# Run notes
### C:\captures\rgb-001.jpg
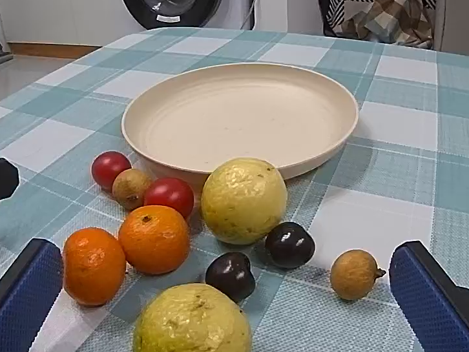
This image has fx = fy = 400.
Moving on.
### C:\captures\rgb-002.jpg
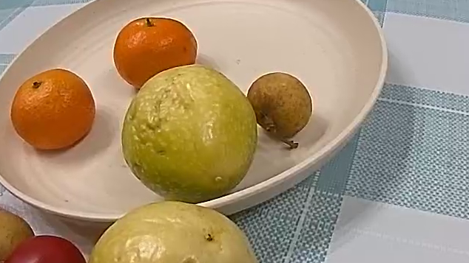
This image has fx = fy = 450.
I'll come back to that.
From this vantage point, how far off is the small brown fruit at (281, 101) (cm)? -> 18.1 cm
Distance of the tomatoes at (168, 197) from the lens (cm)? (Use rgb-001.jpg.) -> 24.5 cm
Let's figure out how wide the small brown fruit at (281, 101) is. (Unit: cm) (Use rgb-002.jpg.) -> 2.9 cm
